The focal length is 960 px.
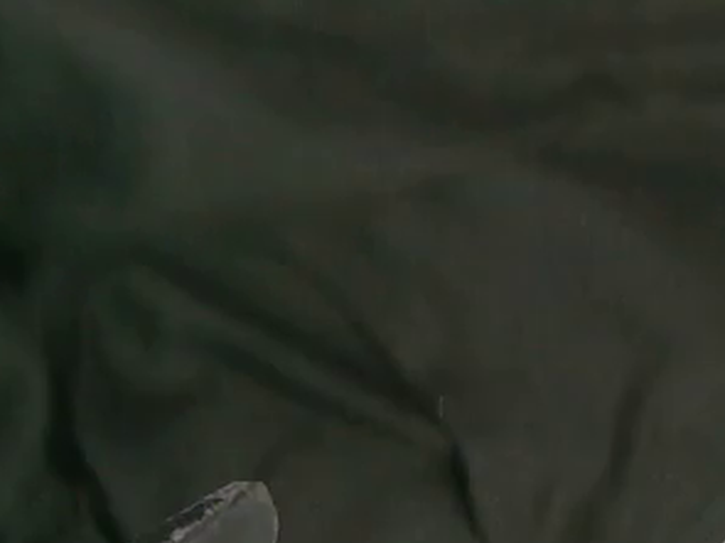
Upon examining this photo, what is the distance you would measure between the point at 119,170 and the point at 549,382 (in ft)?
0.480

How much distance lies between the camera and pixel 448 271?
1.027 feet

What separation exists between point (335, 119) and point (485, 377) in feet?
0.306

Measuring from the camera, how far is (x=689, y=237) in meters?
0.344

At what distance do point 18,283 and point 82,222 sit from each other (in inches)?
0.92

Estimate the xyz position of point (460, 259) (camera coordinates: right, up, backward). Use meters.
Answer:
(0.032, 0.004, -0.315)

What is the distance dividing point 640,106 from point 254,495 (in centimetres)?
25.3

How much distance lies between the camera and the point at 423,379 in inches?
12.02

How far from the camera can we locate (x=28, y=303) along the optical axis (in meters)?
0.272

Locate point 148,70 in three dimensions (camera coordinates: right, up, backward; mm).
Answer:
(-58, 55, -291)

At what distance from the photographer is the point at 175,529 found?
0.405ft

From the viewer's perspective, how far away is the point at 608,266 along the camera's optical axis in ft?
1.086

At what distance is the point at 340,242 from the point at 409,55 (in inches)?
2.59

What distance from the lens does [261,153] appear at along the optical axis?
29.9 centimetres

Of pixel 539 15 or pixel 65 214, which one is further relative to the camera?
pixel 539 15

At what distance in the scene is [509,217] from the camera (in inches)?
12.70

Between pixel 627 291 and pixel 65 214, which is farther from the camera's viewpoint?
pixel 627 291

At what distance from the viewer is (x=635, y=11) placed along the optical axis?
35.1cm

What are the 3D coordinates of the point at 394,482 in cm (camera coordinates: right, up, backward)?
(1.0, -6.6, -30.0)

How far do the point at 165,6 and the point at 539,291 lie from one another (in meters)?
0.141
